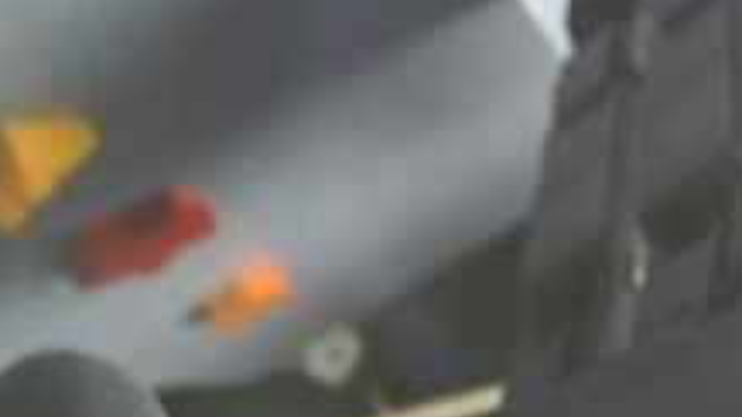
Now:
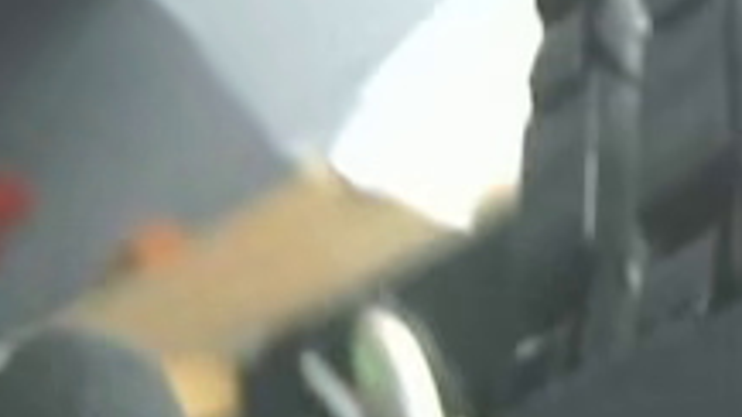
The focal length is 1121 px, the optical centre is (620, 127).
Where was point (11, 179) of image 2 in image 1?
[208, 204]
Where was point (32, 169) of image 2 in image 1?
[227, 198]
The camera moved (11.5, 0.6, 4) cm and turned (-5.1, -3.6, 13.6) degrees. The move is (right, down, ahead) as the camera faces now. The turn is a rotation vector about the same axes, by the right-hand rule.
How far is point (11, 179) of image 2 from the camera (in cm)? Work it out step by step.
In image 1: (208, 204)
Lens distortion: small
Corrected for the turn = (208, 204) rotated by (5.1, 3.6, -13.6) degrees = (305, 188)
Shift in x = 305 − 11 = 294 px
Pixels from centre = 305 − 620 = -315 px
Depth = (focal length × move right − pixels from centre × move ahead) / shift = (1121 × 11.5 − (-315) × 4) / 294 = (12891.5 − (-1260)) / 294 = 14151.5 / 294 = 48.1 cm
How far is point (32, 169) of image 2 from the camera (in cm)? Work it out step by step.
In image 1: (227, 198)
Lens distortion: small
Corrected for the turn = (227, 198) rotated by (5.1, 3.6, -13.6) degrees = (321, 179)
Shift in x = 321 − 32 = 289 px
Pixels from centre = 321 − 620 = -299 px
Depth = (focal length × move right − pixels from centre × move ahead) / shift = (1121 × 11.5 − (-299) × 4) / 289 = (12891.5 − (-1196)) / 289 = 14087.5 / 289 = 48.7 cm
